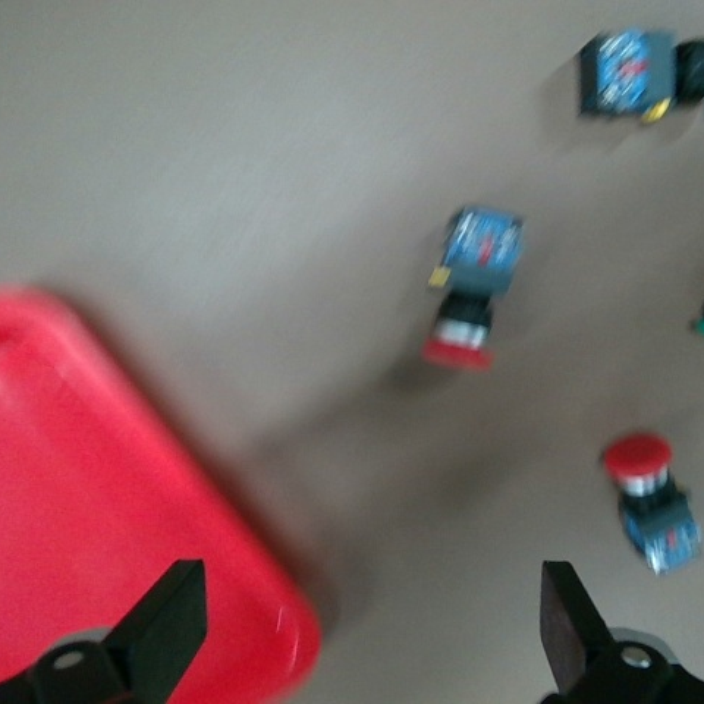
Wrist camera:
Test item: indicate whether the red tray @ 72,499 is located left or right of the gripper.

left

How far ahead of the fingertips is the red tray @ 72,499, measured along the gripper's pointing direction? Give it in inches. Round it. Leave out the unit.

6

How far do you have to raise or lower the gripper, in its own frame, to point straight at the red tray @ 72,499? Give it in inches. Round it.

down: 1

